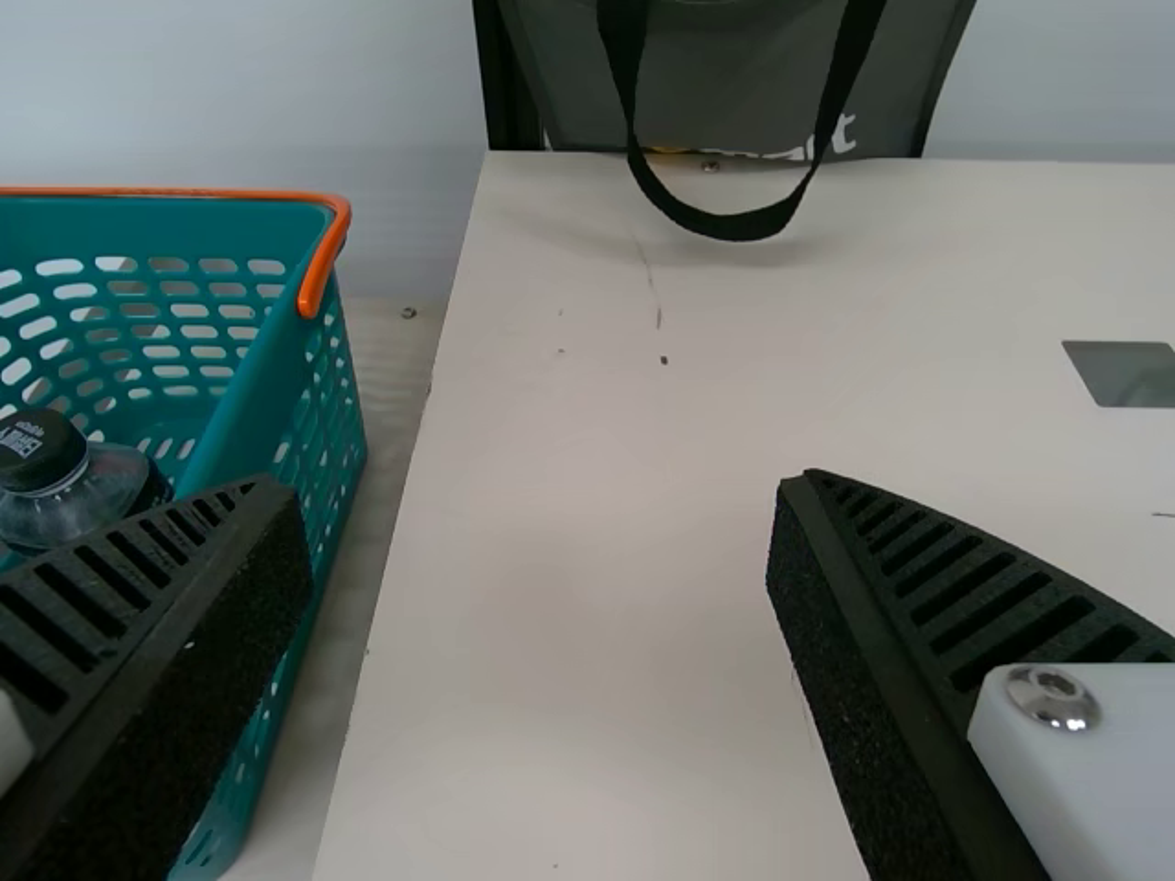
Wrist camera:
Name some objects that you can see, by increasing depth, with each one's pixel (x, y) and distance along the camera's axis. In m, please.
clear plastic bottle: [57, 487]; 0.339 m
dark gray tote bag: [814, 81]; 0.418 m
teal plastic basket: [199, 333]; 0.507 m

